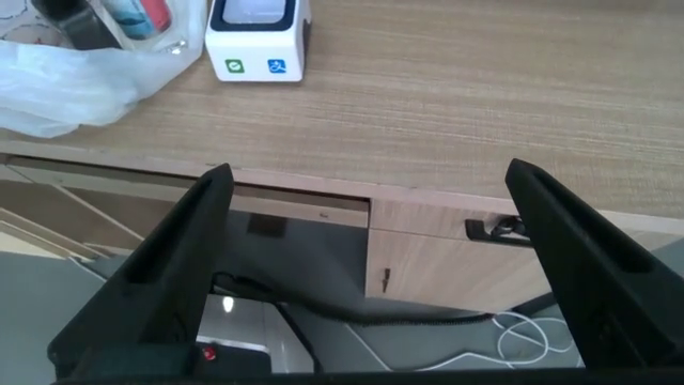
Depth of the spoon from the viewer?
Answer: I can't find the spoon in this picture.
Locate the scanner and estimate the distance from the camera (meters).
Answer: (260, 39), 0.352m
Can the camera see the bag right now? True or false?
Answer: true
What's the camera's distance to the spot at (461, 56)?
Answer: 0.414m
